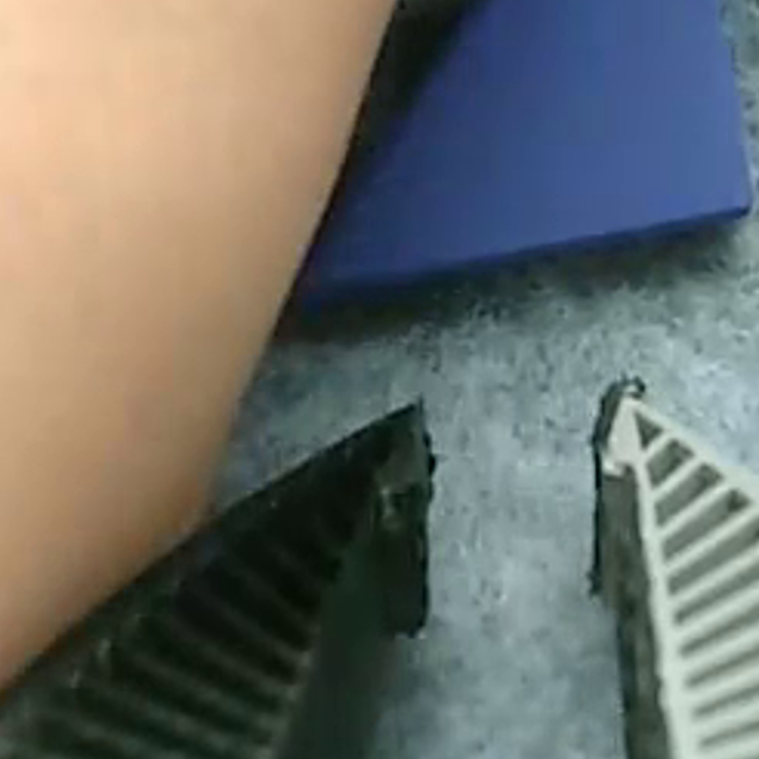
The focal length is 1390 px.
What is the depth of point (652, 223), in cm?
13.3
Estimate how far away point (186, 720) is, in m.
0.088
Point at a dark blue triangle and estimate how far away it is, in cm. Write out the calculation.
Location: (575, 121)
Edges: (467, 16), (749, 204)
Size in pixels = sqrt((749 - 467)**2 + (204 - 16)**2) = 339 px
Physical size ~ 3.3 cm
Depth = focal length * physical size / size in pixels = 1390 * 3.3 / 339 = 13.5 cm
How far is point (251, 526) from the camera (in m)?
0.107
